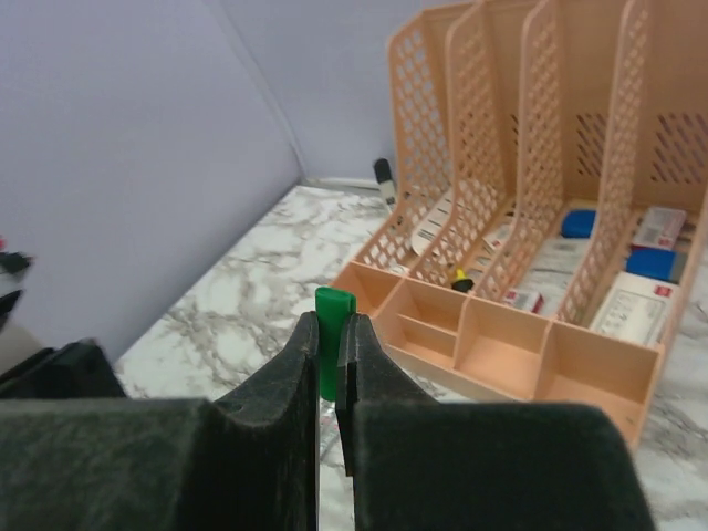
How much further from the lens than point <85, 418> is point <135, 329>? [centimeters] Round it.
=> About 71 centimetres.
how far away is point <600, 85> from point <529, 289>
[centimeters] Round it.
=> About 23 centimetres.
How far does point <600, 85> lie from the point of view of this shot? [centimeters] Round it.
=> About 46 centimetres.
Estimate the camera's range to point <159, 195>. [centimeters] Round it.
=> About 73 centimetres.
